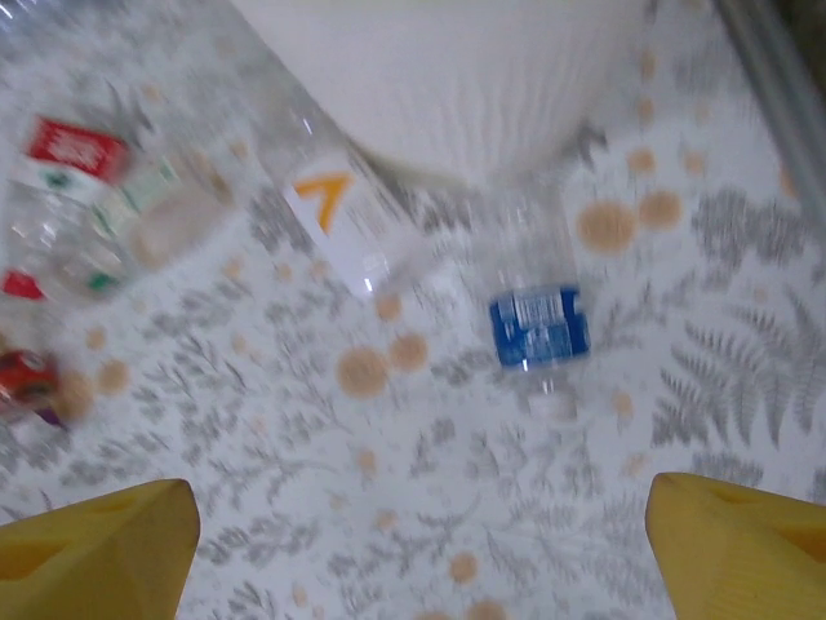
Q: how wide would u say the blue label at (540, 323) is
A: 5.9 centimetres
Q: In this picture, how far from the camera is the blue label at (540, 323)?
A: 31.7 centimetres
